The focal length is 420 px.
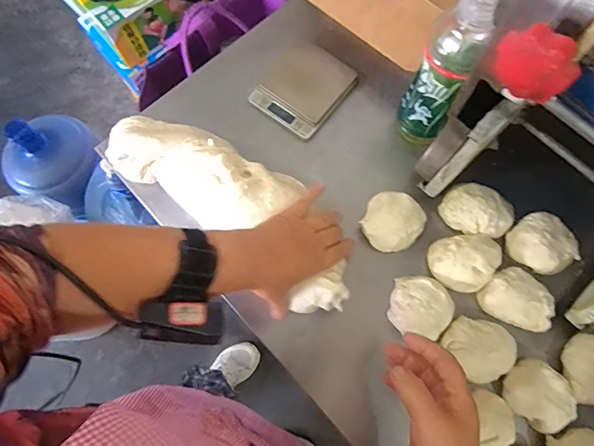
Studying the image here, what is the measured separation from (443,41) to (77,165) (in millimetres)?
948

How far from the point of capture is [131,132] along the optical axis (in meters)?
0.51

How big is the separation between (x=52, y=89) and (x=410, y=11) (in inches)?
56.92

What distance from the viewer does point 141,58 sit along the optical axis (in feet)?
2.86

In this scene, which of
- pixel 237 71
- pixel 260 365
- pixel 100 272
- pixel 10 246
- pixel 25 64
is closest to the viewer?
pixel 10 246

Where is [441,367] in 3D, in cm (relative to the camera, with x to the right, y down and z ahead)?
(12.6, 12.6, 36.6)

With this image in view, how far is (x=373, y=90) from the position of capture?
1.974 ft

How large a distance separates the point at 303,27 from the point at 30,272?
49.4 cm

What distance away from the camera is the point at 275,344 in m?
0.64

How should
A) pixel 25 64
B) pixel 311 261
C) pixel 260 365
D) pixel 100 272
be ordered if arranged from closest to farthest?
pixel 100 272 < pixel 311 261 < pixel 260 365 < pixel 25 64

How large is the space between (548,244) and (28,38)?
6.074 ft

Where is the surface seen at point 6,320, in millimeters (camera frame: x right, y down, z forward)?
(-186, 62, 269)

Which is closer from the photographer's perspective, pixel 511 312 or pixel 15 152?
pixel 511 312

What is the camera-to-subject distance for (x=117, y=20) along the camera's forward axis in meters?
0.78

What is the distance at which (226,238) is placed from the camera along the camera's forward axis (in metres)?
0.40

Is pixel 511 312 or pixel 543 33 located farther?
pixel 511 312

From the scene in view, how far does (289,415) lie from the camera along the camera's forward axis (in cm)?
117.4

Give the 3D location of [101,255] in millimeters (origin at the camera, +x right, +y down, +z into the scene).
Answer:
(-156, 26, 335)

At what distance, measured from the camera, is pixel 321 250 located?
0.46 metres

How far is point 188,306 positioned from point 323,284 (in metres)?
0.16

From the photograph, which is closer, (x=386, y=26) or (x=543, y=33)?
(x=543, y=33)

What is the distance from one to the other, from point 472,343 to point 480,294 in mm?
65

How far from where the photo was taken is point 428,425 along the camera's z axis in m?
0.33
